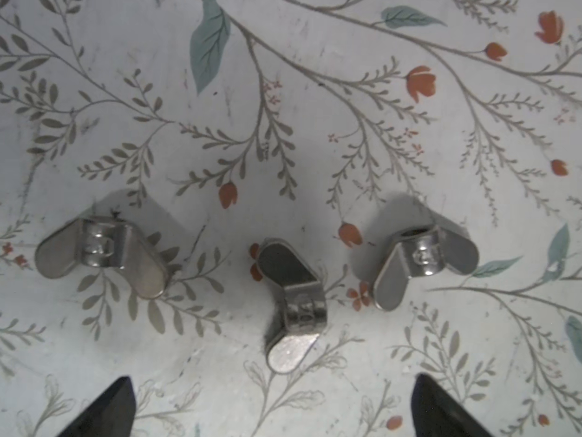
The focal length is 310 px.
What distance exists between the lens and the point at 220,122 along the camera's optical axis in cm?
13.4

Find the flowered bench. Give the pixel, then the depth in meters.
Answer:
[308,81], 0.141 meters

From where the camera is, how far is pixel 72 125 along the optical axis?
0.12 m

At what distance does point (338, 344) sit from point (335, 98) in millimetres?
103

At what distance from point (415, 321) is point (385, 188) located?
5.8 centimetres

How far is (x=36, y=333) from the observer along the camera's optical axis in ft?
0.40

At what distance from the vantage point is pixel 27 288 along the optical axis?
0.395 feet

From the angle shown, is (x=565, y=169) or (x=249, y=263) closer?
(x=249, y=263)

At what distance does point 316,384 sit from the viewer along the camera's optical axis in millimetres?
140

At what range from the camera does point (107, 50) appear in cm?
12.6

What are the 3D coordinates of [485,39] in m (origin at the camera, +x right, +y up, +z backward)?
(0.093, 0.081, -0.156)

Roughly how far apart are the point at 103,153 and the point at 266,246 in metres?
0.08

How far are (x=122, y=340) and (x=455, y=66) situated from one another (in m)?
0.19

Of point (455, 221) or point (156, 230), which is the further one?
point (455, 221)

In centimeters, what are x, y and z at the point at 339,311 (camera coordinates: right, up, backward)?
(2.1, -3.9, -14.2)

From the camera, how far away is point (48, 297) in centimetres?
12.2

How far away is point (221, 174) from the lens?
0.440 ft
